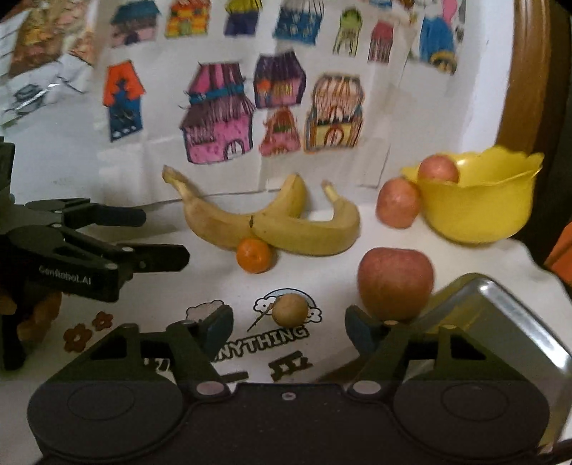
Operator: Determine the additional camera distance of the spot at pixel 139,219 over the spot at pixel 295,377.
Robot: 5.8 cm
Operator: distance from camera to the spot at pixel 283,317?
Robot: 20.3 cm
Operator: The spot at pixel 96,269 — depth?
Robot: 10.8 cm
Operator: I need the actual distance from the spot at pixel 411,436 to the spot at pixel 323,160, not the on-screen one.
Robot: 32.3 cm
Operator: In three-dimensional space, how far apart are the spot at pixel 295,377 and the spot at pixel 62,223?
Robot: 21.0 cm
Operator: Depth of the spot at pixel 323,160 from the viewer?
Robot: 32.6 cm
